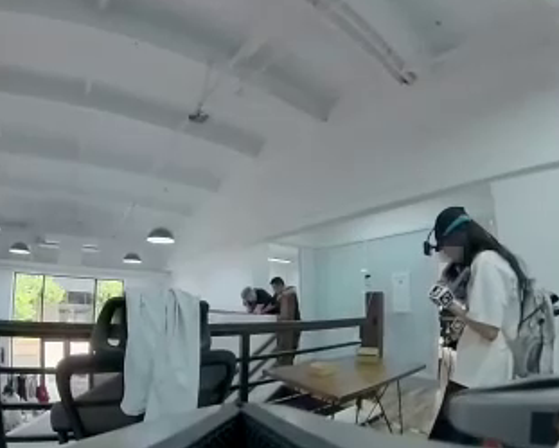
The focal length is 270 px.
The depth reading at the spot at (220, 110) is 3.46 m.
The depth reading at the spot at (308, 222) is 3.24 m.
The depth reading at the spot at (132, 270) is 6.08 m.
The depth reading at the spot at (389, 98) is 2.82 m.
